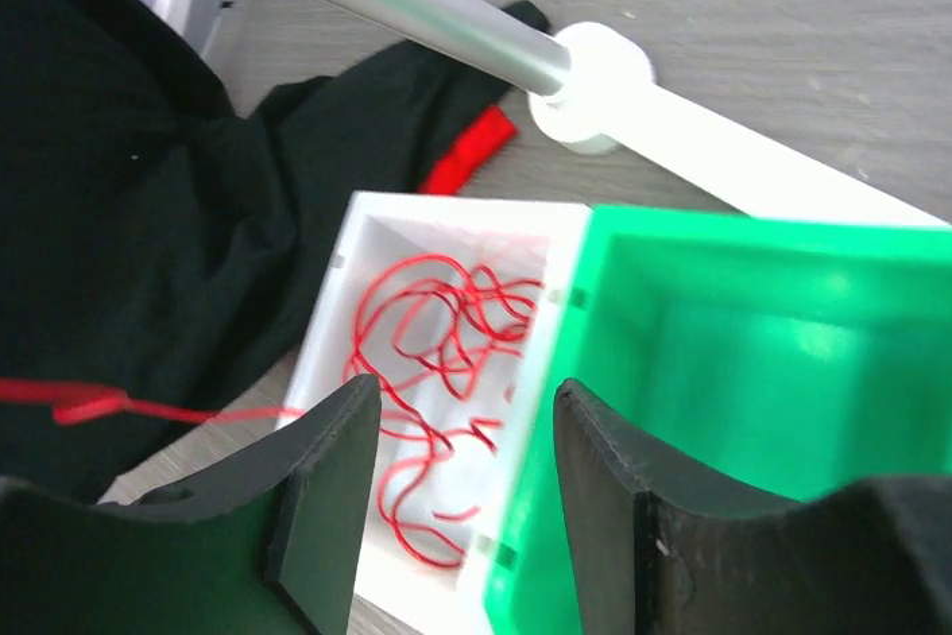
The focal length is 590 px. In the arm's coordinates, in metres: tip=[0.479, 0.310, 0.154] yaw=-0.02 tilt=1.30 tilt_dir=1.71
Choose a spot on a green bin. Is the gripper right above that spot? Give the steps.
Green bin: at (804, 348)
Where the gripper would land: (616, 457)
Gap right in the image ≈ 0.081 m
Gap up in the image ≈ 0.036 m
Image right, in the arm's axes = (cos(yaw), sin(yaw)) = (cos(-0.02), sin(-0.02)) = (1.000, -0.020)
Image up, in the arm's axes = (-sin(yaw), cos(yaw)) = (0.020, 1.000)
Move = gap right · image right + gap up · image up = 0.081 · (1.000, -0.020) + 0.036 · (0.020, 1.000) = (0.082, 0.034) m
Goal = tip + move = (0.479, 0.310) + (0.082, 0.034) = (0.561, 0.344) m
Length of the move = √(0.082² + 0.034²) = 0.089 m
Lined up (within 0.02 m)? 0.089 ≥ 0.02, so no
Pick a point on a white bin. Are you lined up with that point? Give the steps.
White bin: at (522, 236)
Where the gripper would land: (616, 457)
Gap right in the image ≈ -0.007 m
Gap up in the image ≈ 0.076 m
Image right, in the arm's axes = (cos(yaw), sin(yaw)) = (cos(-0.02), sin(-0.02)) = (1.000, -0.020)
Image up, in the arm's axes = (-sin(yaw), cos(yaw)) = (0.020, 1.000)
Move = gap right · image right + gap up · image up = -0.007 · (1.000, -0.020) + 0.076 · (0.020, 1.000) = (-0.005, 0.076) m
Goal = tip + move = (0.479, 0.310) + (-0.005, 0.076) = (0.474, 0.386) m
Length of the move = √((-0.005)² + 0.076²) = 0.076 m
Lined up (within 0.02 m)? 0.076 ≥ 0.02, so no
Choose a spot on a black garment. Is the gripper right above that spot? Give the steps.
Black garment: at (126, 220)
Where the gripper would land: (616, 457)
Gap right in the image ≈ -0.260 m
Gap up in the image ≈ 0.150 m
Image right, in the arm's axes = (cos(yaw), sin(yaw)) = (cos(-0.02), sin(-0.02)) = (1.000, -0.020)
Image up, in the arm's axes = (-sin(yaw), cos(yaw)) = (0.020, 1.000)
Move = gap right · image right + gap up · image up = -0.260 · (1.000, -0.020) + 0.150 · (0.020, 1.000) = (-0.257, 0.155) m
Goal = tip + move = (0.479, 0.310) + (-0.257, 0.155) = (0.222, 0.465) m
Length of the move = √((-0.257)² + 0.155²) = 0.300 m
Lined up (within 0.02 m)? 0.300 ≥ 0.02, so no
